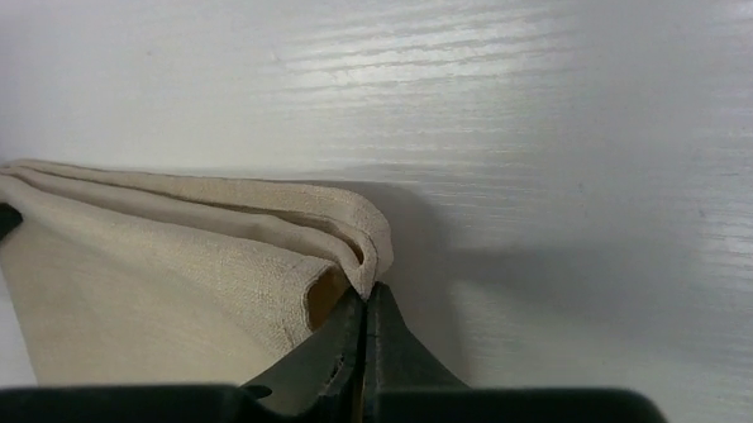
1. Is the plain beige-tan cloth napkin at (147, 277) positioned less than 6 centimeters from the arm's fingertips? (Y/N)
N
